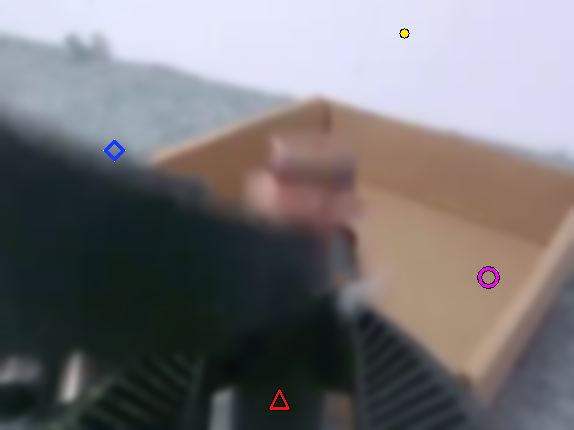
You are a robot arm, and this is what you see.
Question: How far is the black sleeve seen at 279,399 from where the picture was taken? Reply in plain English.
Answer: From where the picture was taken, the black sleeve seen at 279,399 is about 4.7 inches away.

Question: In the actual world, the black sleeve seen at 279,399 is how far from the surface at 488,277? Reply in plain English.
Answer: The segment joining the black sleeve seen at 279,399 and the surface at 488,277 has a length of 7.0 inches.

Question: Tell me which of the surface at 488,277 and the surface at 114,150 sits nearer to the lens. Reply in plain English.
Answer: Looking at the surface at 488,277 and the surface at 114,150, what sits nearer the lens is the surface at 488,277.

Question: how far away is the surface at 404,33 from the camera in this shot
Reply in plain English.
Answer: The surface at 404,33 has a depth from the camera of 16.3 inches.

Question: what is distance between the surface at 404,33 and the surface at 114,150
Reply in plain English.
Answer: The actual distance between the surface at 404,33 and the surface at 114,150 is close to 7.9 inches.

